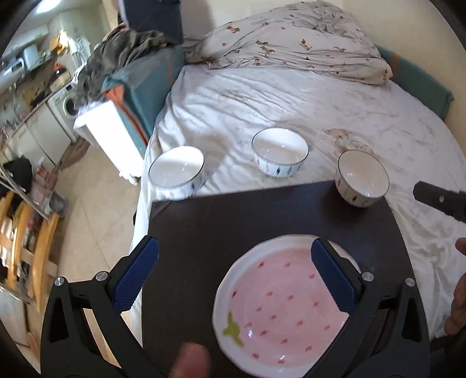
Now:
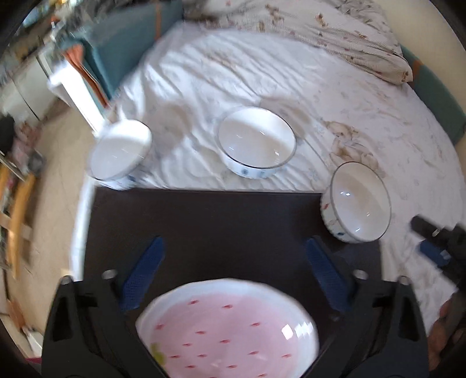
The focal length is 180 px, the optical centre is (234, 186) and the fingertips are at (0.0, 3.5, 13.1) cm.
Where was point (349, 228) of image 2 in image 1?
[359, 191]
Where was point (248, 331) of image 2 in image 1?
[308, 283]
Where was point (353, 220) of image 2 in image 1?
[360, 186]
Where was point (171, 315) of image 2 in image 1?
[244, 281]
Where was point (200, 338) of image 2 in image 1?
[270, 299]
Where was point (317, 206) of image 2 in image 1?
[334, 187]
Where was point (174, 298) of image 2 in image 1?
[244, 262]
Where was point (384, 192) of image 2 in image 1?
[382, 168]
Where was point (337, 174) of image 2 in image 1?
[340, 160]
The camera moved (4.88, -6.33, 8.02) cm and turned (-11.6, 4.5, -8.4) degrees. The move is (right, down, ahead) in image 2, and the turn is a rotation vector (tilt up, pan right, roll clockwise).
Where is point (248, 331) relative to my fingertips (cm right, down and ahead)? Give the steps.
Same point in image 1: (308, 283)
Lens distortion: too large to triangulate
Depth ≈ 15.5 cm
Right of the camera ≈ 1.6 cm
Down from the camera ≈ 16.4 cm
From the fingertips = (right, down, depth) - fingertips = (1.6, 16.4, 15.5) - (0.0, 3.5, 13.1) = (1.6, 12.9, 2.4) cm
Between the fingers? no
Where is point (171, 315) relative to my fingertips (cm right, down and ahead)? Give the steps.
Same point in image 1: (244, 281)
Lens distortion: too large to triangulate
Depth ≈ 14.6 cm
Right of the camera ≈ -6.7 cm
Down from the camera ≈ 13.8 cm
From the fingertips = (right, down, depth) - fingertips = (-6.7, 13.8, 14.6) - (0.0, 3.5, 13.1) = (-6.7, 10.3, 1.5) cm
Between the fingers? no
